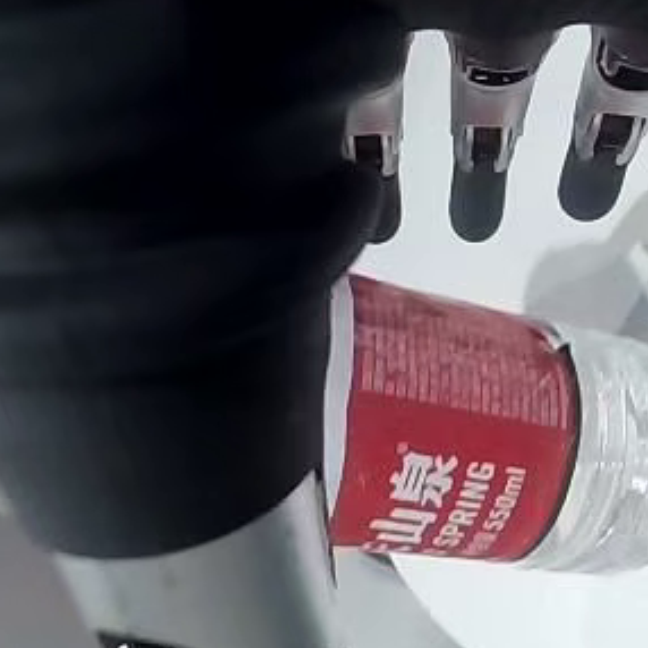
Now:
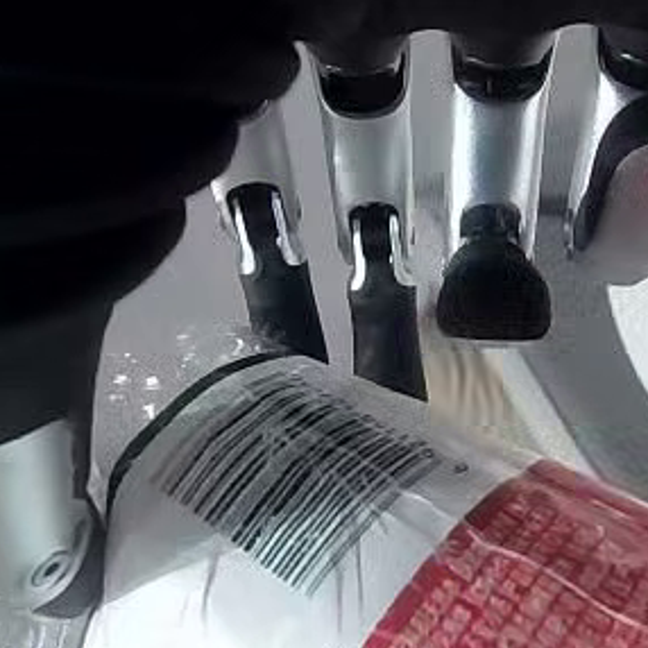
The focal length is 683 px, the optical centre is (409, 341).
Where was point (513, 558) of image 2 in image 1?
moved
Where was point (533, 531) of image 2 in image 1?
moved
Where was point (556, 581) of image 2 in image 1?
moved
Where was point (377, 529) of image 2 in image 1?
moved
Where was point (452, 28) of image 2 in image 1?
on the gripper
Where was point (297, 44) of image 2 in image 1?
on the gripper
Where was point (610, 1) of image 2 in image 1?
on the gripper
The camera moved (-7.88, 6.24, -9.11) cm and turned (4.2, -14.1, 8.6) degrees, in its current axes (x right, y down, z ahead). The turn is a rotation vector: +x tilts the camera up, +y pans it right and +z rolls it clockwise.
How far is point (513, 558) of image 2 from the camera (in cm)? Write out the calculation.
Match in image 1: it moved, so can't triangulate
Estimated depth ≈ 7.9 cm
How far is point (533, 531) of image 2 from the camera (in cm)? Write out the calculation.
Match in image 1: it moved, so can't triangulate
Estimated depth ≈ 8.2 cm
